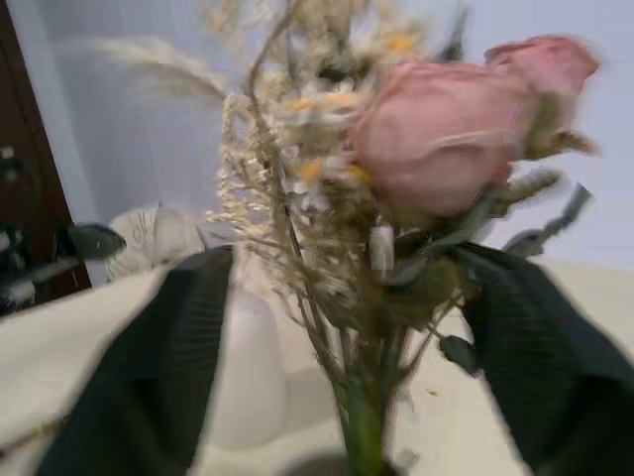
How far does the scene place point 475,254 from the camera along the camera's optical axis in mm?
83

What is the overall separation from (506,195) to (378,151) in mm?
34

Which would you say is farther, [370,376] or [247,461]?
[247,461]

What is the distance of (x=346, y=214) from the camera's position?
9.5 centimetres

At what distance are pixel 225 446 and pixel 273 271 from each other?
0.263 meters

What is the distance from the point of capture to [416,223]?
0.300ft

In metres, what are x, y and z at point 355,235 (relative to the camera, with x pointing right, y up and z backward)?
(0.011, 0.000, -0.097)

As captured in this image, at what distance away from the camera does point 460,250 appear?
0.086 metres

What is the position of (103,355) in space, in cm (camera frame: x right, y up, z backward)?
(-3.3, -1.9, -6.3)

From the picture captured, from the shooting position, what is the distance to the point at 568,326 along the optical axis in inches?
2.55

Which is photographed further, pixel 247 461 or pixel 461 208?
pixel 247 461

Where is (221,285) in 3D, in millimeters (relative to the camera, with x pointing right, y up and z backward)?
(-20, -11, -86)

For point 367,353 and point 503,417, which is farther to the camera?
point 367,353

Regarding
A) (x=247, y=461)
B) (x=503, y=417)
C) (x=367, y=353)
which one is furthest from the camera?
(x=247, y=461)

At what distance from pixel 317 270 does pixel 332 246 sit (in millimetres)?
11

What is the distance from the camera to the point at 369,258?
9.8cm

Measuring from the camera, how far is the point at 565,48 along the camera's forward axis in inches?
3.66

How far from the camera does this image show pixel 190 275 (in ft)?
0.254

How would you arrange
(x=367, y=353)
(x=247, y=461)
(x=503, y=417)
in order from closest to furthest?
1. (x=503, y=417)
2. (x=367, y=353)
3. (x=247, y=461)

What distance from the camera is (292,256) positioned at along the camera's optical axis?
0.370ft

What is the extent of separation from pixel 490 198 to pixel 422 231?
0.017m

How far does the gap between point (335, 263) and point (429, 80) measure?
0.049 m

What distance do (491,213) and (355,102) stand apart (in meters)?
0.041
